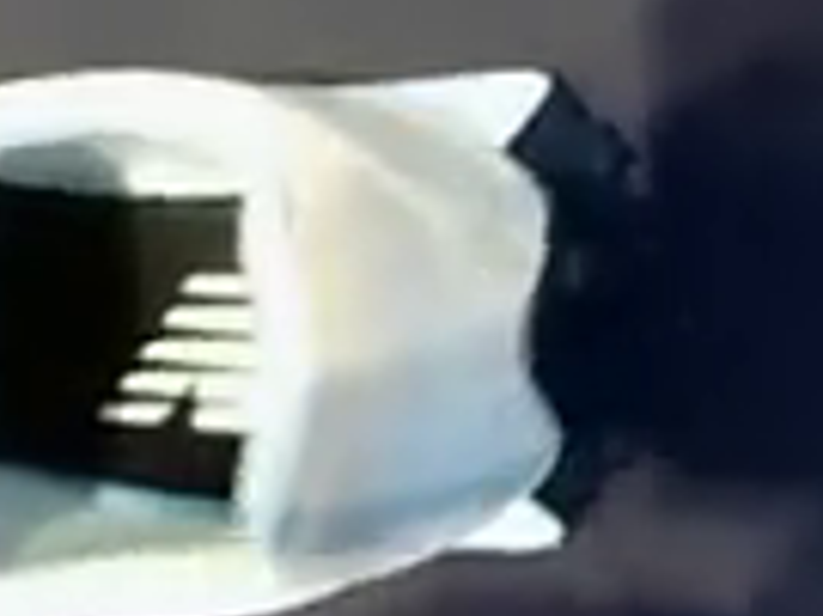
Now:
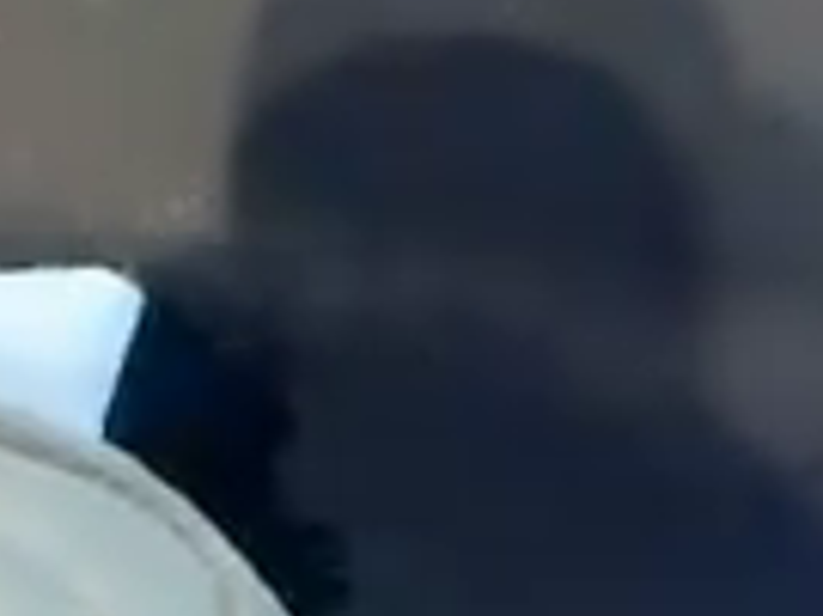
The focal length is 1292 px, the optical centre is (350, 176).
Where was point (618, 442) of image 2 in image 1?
[744, 214]
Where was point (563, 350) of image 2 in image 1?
[697, 151]
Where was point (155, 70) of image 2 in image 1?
out of view
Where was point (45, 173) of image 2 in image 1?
[324, 73]
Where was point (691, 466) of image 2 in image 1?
[800, 227]
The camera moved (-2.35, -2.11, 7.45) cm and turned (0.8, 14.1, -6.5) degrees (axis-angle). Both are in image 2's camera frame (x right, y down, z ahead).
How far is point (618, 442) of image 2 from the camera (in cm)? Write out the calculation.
Same point in image 1: (744, 214)
Lens distortion: too large to triangulate
Estimated depth ~ 17.3 cm
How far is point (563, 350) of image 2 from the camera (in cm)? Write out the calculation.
Same point in image 1: (697, 151)
Lens distortion: too large to triangulate
Estimated depth ~ 17.5 cm
